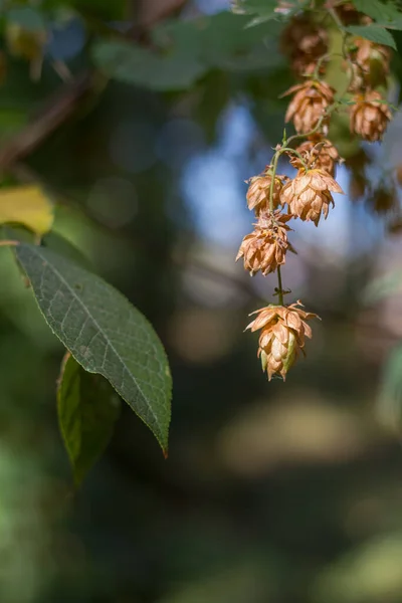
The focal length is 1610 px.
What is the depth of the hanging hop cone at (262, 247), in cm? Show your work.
Edges: (289, 218), (243, 264)
Real span ≈ 2.7 cm
Apparent span = √((289 - 243)² + (264 - 218)²) = 65 px
Distance from the camera = focal length × real span / apparent span = 1610 × 2.7 / 65 = 66.9 cm
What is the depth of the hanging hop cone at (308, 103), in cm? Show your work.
Edges: (308, 79), (308, 132)
Real span ≈ 2.3 cm
Apparent span = 132 - 79 = 53 px
Distance from the camera = focal length × real span / apparent span = 1610 × 2.3 / 53 = 69.9 cm
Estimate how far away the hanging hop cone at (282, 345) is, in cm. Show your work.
Edges: (283, 305), (283, 380)
Real span ≈ 3.2 cm
Apparent span = 380 - 305 = 75 px
Distance from the camera = focal length × real span / apparent span = 1610 × 3.2 / 75 = 68.7 cm
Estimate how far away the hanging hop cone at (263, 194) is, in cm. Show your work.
Edges: (266, 168), (266, 210)
Real span ≈ 1.8 cm
Apparent span = 210 - 168 = 42 px
Distance from the camera = focal length × real span / apparent span = 1610 × 1.8 / 42 = 69.0 cm
